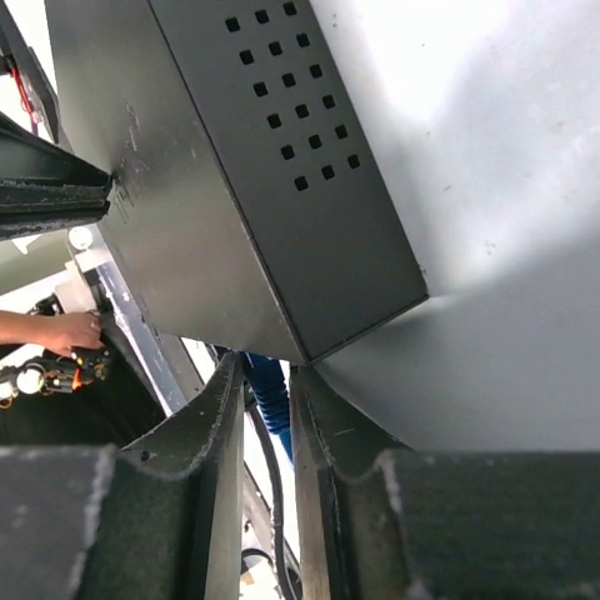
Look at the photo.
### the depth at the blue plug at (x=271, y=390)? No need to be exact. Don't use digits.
Thirteen centimetres.

